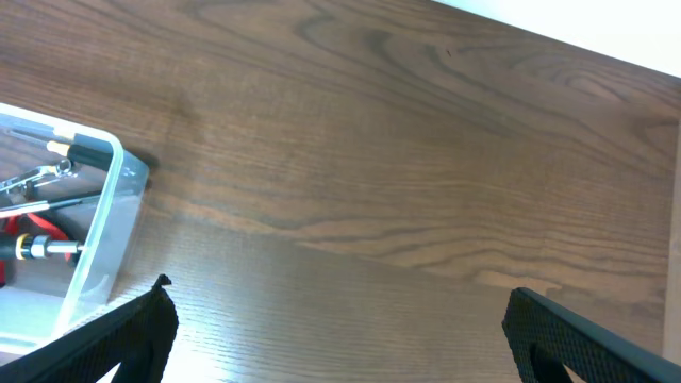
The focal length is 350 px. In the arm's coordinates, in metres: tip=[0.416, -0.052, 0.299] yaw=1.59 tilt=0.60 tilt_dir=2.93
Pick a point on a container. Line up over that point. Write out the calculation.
Container: pixel (53, 293)
Going straight down, the gripper lands at: (296, 259)
Error right in the image ≈ -0.255 m
Error up in the image ≈ -0.037 m
Image right, in the arm's axes = (cos(yaw), sin(yaw)) = (cos(1.59), sin(1.59)) = (-0.019, 1.000)
Image up, in the arm's axes = (-sin(yaw), cos(yaw)) = (-1.000, -0.019)
Move = error right * image right + error up * image up = -0.255 * (-0.019, 1.000) + (-0.037) * (-1.000, -0.019) = (0.042, -0.254) m
Target = tip + move = (0.416, -0.052) + (0.042, -0.254) = (0.458, -0.306) m
Length of the move = sqrt(0.042^2 + (-0.254)^2) = 0.257 m
Lined up before moving (within 0.02 m)? 0.257 >= 0.02, so no
